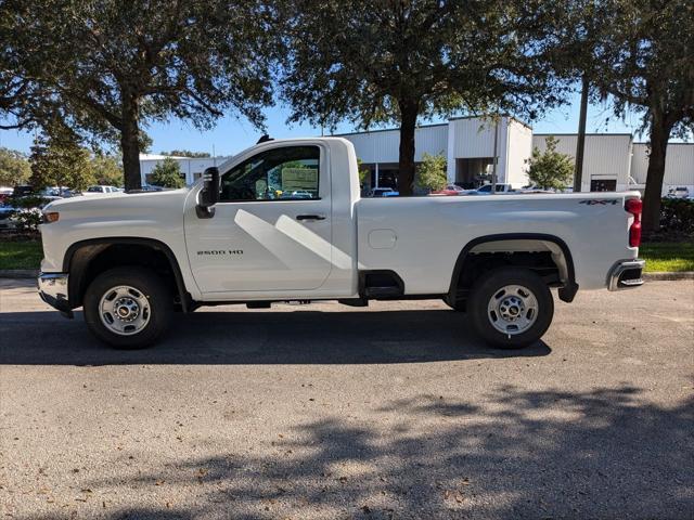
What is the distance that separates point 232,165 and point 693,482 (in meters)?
4.48

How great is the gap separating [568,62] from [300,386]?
9711mm

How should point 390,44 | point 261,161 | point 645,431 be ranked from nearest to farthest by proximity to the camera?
point 645,431, point 261,161, point 390,44

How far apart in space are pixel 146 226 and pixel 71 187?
46.1 m

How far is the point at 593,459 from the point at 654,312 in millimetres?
4811

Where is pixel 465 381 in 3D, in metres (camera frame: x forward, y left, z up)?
(4.83, -1.02, -1.05)

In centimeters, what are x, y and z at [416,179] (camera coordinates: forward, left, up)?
(5747, -718, 829)

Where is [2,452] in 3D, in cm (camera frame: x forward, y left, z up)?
(355, 218, -122)

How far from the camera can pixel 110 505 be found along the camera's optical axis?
296 centimetres

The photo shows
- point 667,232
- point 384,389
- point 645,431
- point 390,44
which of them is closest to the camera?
point 645,431

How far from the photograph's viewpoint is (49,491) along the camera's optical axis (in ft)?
10.2

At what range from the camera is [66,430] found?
388cm

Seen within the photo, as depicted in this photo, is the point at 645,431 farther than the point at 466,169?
No

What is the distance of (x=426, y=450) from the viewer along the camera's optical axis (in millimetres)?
3578

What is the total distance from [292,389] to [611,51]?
1079cm

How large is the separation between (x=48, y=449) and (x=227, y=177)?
2915mm

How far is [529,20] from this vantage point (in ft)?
37.8

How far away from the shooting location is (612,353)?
5637 mm

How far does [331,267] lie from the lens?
5.56 m

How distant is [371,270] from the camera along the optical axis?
5.56 meters

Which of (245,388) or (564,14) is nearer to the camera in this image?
(245,388)

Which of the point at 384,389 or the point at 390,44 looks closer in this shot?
the point at 384,389

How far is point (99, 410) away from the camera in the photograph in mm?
4227
